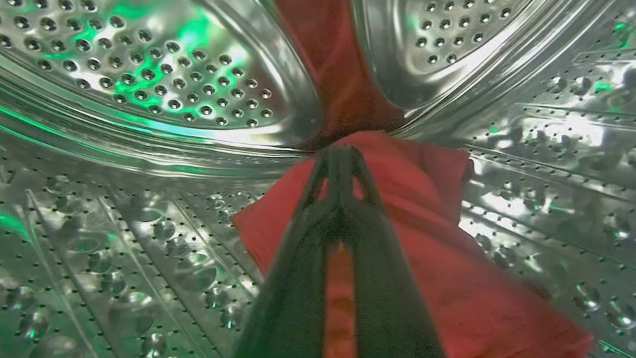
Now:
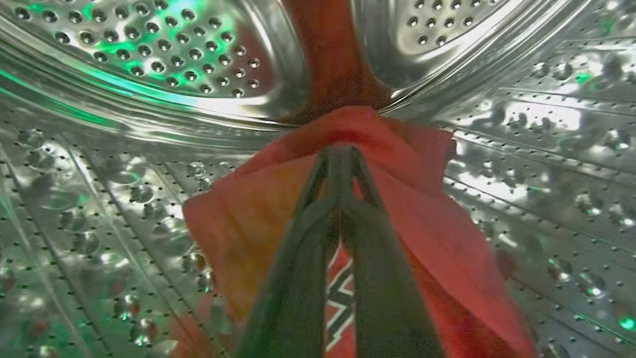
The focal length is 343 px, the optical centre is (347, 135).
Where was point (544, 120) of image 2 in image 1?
[564, 137]
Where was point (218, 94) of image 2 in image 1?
[233, 125]
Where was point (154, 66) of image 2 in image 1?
[170, 103]
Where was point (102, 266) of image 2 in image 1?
[129, 304]
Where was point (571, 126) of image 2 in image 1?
[593, 143]
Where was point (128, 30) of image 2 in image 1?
[143, 72]
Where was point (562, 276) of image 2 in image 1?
[590, 304]
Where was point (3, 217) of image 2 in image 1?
[35, 263]
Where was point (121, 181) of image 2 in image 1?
[144, 218]
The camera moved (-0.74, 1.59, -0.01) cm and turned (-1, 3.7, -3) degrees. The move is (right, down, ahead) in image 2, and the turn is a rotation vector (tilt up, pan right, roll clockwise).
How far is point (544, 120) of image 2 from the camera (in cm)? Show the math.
In image 1: (564, 137)
Lens distortion: small
Without the rotation = (564, 137) rotated by (1, -3.7, 3) degrees = (534, 141)
Disparity in y = 141 − 120 = 21 px
Pixels from centre = 141 − 135 = 6 px
Depth = (focal length × move down − pixels from centre × move ahead) ÷ disparity = (343 × 1.59 − 6 × (-0.01)) ÷ 21 = (545.37 − (-0.06)) ÷ 21 = 545.43 ÷ 21 = 26.0 cm
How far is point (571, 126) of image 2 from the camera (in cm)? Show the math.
In image 1: (593, 143)
Lens distortion: small
Without the rotation = (593, 143) rotated by (1, -3.7, 3) degrees = (560, 149)
Disparity in y = 149 − 126 = 23 px
Pixels from centre = 149 − 135 = 14 px
Depth = (focal length × move down − pixels from centre × move ahead) ÷ disparity = (343 × 1.59 − 14 × (-0.01)) ÷ 23 = (545.37 − (-0.14)) ÷ 23 = 545.51 ÷ 23 = 23.7 cm
